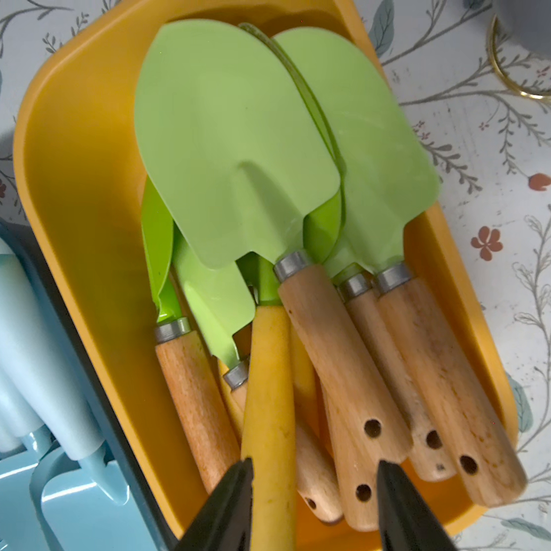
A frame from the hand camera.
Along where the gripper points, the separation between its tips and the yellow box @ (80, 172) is 0.117 m.
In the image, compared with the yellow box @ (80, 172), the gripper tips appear lower.
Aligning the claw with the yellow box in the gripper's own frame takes 0.125 m left and 0.062 m up.
